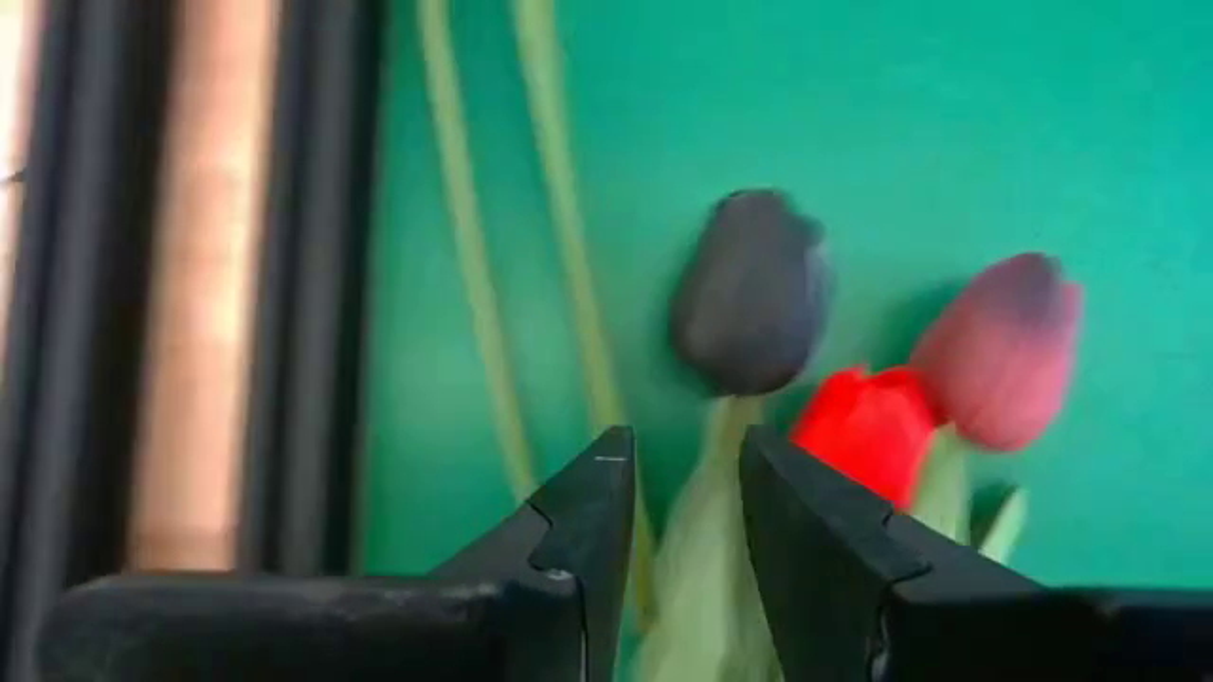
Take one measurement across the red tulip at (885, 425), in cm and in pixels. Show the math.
Actual size ~ 2.6 cm
Opposite edges: (820, 385), (928, 452)
Size in the image = sqrt((928 - 820)**2 + (452 - 385)**2) = 127 px
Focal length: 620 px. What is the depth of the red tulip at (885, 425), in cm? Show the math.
Depth = focal length * actual size / size in the image = 620 * 2.6 / 127 = 12.7 cm
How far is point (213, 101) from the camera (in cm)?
15.6
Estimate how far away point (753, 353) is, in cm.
13.0
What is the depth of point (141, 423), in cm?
14.5
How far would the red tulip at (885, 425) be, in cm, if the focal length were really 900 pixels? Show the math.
Depth = focal length * actual size / size in the image = 900 * 2.6 / 127 = 18.4 cm
